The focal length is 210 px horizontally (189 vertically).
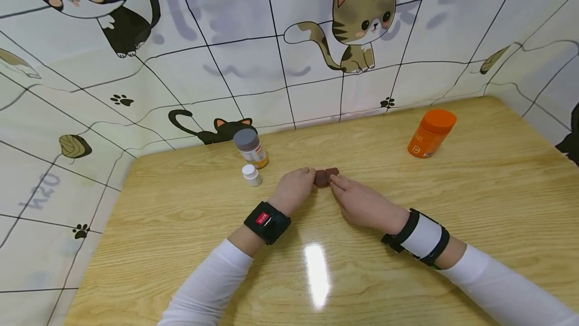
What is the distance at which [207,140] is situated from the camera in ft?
1.98

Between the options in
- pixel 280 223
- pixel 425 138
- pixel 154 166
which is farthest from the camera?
pixel 154 166

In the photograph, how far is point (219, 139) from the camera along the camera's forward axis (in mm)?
599

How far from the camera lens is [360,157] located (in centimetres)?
49.6

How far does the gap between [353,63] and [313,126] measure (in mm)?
202

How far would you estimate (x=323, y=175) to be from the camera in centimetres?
46.3

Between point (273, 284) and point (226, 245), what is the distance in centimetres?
12.5

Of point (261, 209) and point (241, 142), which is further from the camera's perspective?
point (241, 142)

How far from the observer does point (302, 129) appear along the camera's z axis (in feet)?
1.92

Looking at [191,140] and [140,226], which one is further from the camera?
[191,140]

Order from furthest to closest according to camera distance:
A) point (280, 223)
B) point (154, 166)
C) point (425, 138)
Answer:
point (154, 166), point (425, 138), point (280, 223)

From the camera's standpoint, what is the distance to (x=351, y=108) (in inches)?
20.88

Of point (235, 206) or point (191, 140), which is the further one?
point (191, 140)

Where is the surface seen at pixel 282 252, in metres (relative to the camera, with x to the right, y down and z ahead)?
(-0.006, 0.183, 0.400)

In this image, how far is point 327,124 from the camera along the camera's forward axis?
1.890ft

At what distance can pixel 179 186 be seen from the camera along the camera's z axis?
1.759 ft

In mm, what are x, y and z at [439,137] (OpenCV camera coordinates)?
(291, -55, 407)

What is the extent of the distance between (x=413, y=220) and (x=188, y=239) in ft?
1.38

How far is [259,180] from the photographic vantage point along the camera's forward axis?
49.3 cm

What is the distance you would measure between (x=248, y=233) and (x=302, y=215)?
135 millimetres

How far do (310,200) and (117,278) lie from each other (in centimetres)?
41.9

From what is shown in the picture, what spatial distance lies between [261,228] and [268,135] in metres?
0.33

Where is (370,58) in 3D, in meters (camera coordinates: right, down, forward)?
(0.165, -0.228, 0.416)
